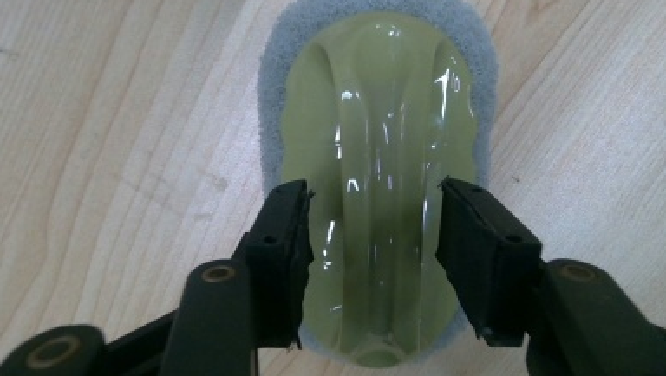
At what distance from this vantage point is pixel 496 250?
0.073 metres

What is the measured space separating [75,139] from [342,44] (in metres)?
0.123

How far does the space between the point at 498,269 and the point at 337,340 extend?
5.9cm

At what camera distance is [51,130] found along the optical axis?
153 millimetres

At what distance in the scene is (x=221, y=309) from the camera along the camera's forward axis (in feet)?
0.203

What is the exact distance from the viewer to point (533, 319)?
0.072 meters

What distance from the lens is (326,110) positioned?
101 mm

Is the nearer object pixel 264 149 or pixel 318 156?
pixel 318 156

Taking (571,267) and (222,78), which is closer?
(571,267)

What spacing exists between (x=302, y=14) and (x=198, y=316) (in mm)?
116

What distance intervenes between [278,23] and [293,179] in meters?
0.064

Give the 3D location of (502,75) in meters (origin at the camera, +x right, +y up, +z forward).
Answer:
(0.063, 0.042, 0.139)

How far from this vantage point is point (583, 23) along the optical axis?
134 millimetres

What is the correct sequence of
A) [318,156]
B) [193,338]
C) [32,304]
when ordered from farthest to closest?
1. [32,304]
2. [318,156]
3. [193,338]

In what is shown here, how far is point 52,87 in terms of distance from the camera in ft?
0.489

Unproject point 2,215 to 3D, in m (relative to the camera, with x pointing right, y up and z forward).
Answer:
(-0.142, -0.012, 0.162)

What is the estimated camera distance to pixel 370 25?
94mm

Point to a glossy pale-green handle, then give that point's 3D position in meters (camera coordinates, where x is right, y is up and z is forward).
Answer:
[384,155], at (0.013, 0.008, 0.096)
